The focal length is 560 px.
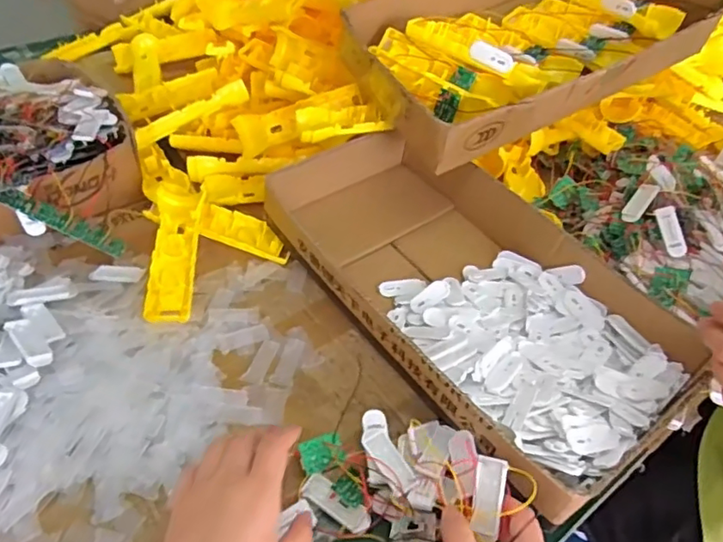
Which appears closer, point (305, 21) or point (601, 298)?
point (601, 298)

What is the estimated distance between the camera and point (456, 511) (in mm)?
392

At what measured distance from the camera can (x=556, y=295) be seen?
578mm

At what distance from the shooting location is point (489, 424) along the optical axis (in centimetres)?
42.2

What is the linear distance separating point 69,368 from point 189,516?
0.211 metres

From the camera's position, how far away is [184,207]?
1.999 ft

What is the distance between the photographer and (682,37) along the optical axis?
63.9 centimetres

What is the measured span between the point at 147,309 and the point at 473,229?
0.366m

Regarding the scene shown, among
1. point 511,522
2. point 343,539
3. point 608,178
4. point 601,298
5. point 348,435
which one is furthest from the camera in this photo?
point 608,178

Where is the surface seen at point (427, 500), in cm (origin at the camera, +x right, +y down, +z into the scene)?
(4.9, 17.1, 41.9)

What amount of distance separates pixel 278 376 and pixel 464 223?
0.290m

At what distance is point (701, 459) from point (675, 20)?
52.0 cm

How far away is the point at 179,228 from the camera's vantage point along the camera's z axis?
595 millimetres

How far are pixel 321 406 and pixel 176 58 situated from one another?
0.660 meters

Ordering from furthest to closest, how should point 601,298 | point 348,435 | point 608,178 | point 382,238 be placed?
1. point 608,178
2. point 382,238
3. point 601,298
4. point 348,435

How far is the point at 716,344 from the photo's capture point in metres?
0.405

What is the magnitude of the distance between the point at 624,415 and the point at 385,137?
396 mm

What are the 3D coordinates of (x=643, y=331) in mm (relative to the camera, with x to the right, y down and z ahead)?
(269, 58, 537)

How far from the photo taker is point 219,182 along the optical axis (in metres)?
0.684

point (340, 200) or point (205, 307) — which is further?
point (340, 200)

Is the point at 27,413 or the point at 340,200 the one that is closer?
the point at 27,413

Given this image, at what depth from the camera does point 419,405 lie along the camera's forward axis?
1.660ft

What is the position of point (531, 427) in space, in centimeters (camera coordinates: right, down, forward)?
(13.4, 12.3, 44.1)
